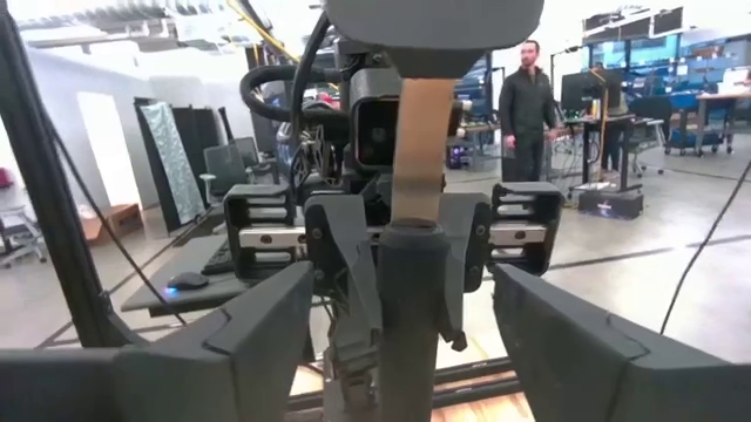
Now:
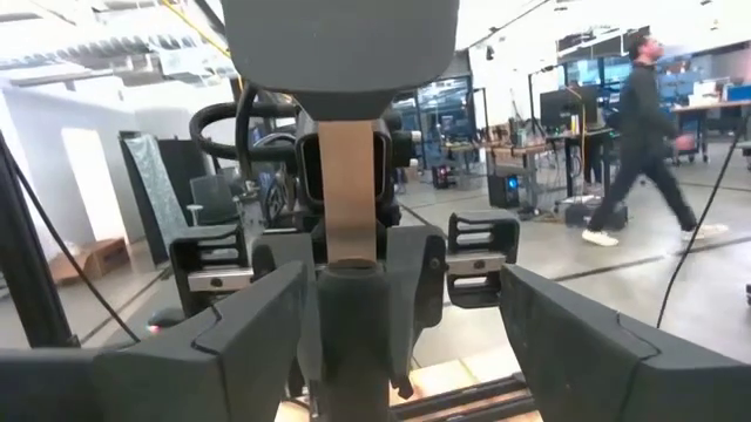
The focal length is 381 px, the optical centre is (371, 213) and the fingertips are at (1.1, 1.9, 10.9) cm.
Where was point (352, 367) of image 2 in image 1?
[405, 323]
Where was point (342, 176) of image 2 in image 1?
[417, 134]
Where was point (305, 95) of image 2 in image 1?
[400, 51]
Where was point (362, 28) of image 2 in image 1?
out of view
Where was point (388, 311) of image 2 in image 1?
[445, 270]
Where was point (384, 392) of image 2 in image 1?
[433, 350]
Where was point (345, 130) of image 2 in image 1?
[429, 89]
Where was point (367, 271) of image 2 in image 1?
[429, 230]
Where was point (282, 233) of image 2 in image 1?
[333, 194]
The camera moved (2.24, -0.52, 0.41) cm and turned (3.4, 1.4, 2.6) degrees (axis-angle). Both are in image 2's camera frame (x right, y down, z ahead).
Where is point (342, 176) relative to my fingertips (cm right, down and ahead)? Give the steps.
Match in image 1: (417, 134)
Lens distortion: small
Corrected for the turn = (417, 134) rotated by (-3.4, -1.4, -2.6) degrees = (404, 156)
Shift in x = 404 - 342 = 62 px
Pixels from centre = 404 - 371 = 33 px
Depth = (focal length * move right - pixels from centre * move ahead) / shift = (381 * 2.24 - 33 * 0.41) / 62 = (853.44 - 13.53) / 62 = 839.91 / 62 = 13.5 cm
Right of the camera = (x - centre x) * depth / focal length = (342 - 371) * 13.5 / 381 = -1.0 cm
Down from the camera = (y - centre y) * depth / focal length = (176 - 213) * 13.5 / 381 = -1.3 cm
From the fingertips = (right, down, depth) - fingertips = (-1.0, -1.3, 13.5) - (1.1, 1.9, 10.9) = (-2.1, -3.2, 2.6) cm
Would the fingertips close on that exact spot? no
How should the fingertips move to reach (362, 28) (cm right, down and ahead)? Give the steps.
Match in image 1: out of view, so can't triangulate
Depth by eye ~ 9.4 cm
Right of the camera = (x - centre x) * depth / focal length = (362 - 371) * 9.4 / 381 = -0.2 cm
Down from the camera = (y - centre y) * depth / focal length = (28 - 213) * 9.4 / 381 = -4.6 cm
From the fingertips = (right, down, depth) - fingertips = (-0.2, -4.6, 9.4) - (1.1, 1.9, 10.9) = (-1.3, -6.5, -1.5) cm
Would the fingertips close on that exact spot? no
